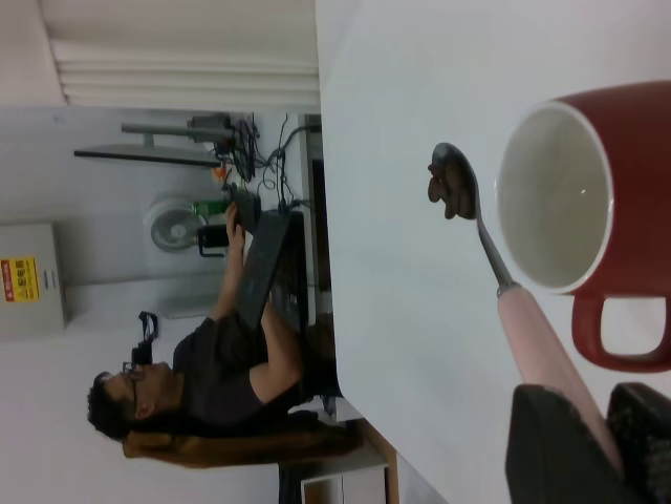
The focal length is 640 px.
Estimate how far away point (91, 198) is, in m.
2.72
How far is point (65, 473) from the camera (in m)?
2.78
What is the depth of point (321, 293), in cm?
130.4
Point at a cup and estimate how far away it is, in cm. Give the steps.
Position in the image: (583, 183)
Edge pixels: (583, 92), (583, 355)
Apparent size = 355 - 92 = 263 px
True size ~ 10.7 cm
Distance = focal length * true size / apparent size = 640 * 10.7 / 263 = 26.0 cm
